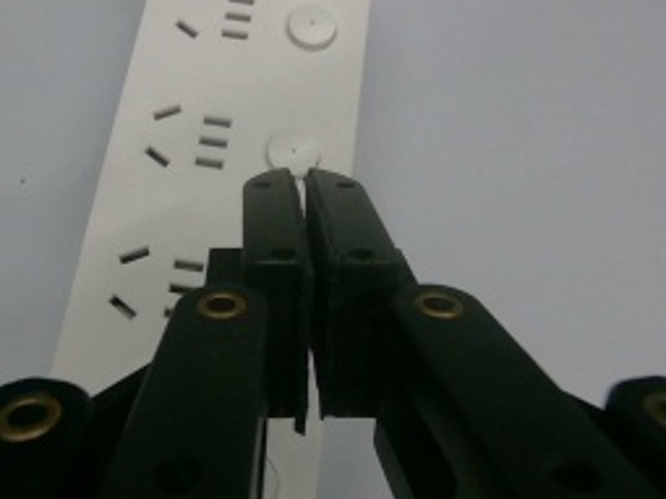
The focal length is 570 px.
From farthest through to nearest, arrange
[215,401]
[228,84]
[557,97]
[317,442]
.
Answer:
[557,97], [228,84], [317,442], [215,401]

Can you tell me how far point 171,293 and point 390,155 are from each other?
0.313ft

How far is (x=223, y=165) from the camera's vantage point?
15.1cm

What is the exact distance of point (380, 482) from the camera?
166mm

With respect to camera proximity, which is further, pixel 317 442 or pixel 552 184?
pixel 552 184

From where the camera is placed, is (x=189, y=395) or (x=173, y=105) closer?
(x=189, y=395)

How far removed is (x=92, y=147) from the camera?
178 mm

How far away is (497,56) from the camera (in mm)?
218

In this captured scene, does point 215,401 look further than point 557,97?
No

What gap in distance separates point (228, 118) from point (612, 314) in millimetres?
136

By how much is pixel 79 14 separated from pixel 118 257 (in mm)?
108

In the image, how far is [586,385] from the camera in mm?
185

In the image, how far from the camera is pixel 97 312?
0.135 meters

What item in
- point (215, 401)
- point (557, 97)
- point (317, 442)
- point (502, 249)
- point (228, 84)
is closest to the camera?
point (215, 401)

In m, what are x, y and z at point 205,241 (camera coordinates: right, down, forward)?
(-0.033, -0.002, 0.144)

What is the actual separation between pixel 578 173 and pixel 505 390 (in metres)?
0.162

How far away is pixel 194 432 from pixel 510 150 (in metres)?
0.177

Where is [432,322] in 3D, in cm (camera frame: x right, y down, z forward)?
(1.3, 0.9, 7.6)

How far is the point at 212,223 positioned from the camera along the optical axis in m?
0.146

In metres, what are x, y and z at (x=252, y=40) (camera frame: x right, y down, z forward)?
(-0.024, -0.061, 0.163)

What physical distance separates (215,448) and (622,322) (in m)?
0.173

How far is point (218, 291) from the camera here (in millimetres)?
78

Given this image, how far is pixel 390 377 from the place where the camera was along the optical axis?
81 mm
